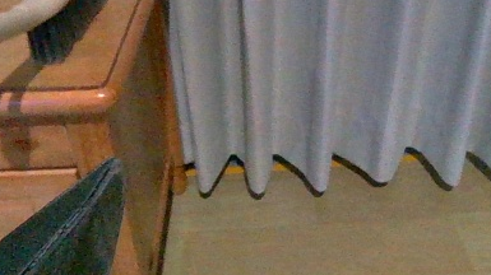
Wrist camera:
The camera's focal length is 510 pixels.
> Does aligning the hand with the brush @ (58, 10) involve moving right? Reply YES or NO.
NO
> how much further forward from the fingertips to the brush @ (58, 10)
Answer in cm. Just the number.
36.0
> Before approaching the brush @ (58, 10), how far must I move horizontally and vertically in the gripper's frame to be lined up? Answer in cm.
22.4 to the left; 12.5 down
